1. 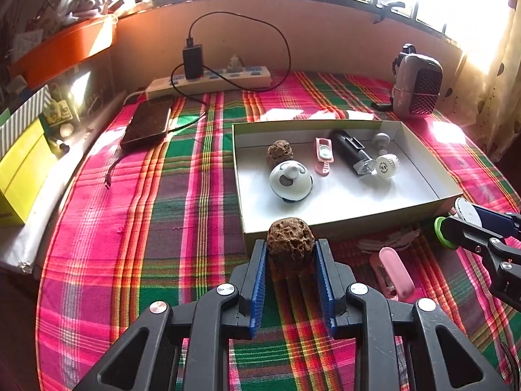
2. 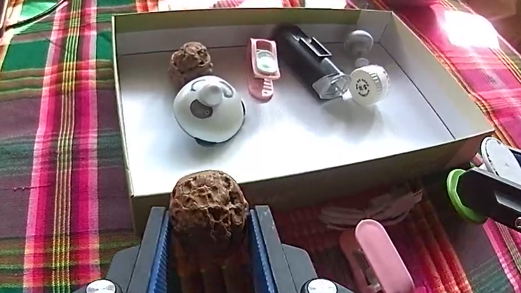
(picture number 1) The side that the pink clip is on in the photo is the right.
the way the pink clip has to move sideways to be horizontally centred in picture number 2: left.
